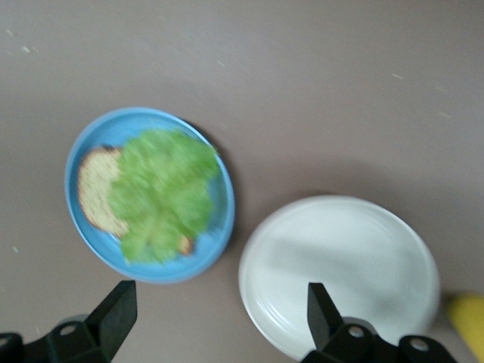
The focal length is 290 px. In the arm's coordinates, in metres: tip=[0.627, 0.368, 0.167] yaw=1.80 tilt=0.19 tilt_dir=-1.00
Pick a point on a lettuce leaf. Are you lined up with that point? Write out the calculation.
Lettuce leaf: pixel (162, 192)
Going straight down, the gripper lands at: (259, 210)
Offset right in the image ≈ -0.096 m
Offset up in the image ≈ 0.024 m
Image right, in the arm's axes = (cos(yaw), sin(yaw)) = (cos(1.80), sin(1.80)) = (-0.227, 0.974)
Image up, in the arm's axes = (-sin(yaw), cos(yaw)) = (-0.974, -0.227)
Move = offset right × image right + offset up × image up = -0.096 × (-0.227, 0.974) + 0.024 × (-0.974, -0.227) = (-0.002, -0.099) m
Target = tip + move = (0.627, 0.368) + (-0.002, -0.099) = (0.625, 0.269) m
Length of the move = √((-0.002)² + (-0.099)²) = 0.099 m
Lined up (within 0.02 m)? 0.099 ≥ 0.02, so no
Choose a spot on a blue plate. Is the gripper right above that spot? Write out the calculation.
Blue plate: pixel (110, 246)
Going straight down, the gripper lands at: (259, 210)
Offset right in the image ≈ -0.177 m
Offset up in the image ≈ -0.048 m
Image right, in the arm's axes = (cos(yaw), sin(yaw)) = (cos(1.80), sin(1.80)) = (-0.227, 0.974)
Image up, in the arm's axes = (-sin(yaw), cos(yaw)) = (-0.974, -0.227)
Move = offset right × image right + offset up × image up = -0.177 × (-0.227, 0.974) + (-0.048) × (-0.974, -0.227) = (0.087, -0.162) m
Target = tip + move = (0.627, 0.368) + (0.087, -0.162) = (0.714, 0.206) m
Length of the move = √(0.087² + (-0.162)²) = 0.184 m
Lined up (within 0.02 m)? 0.184 ≥ 0.02, so no
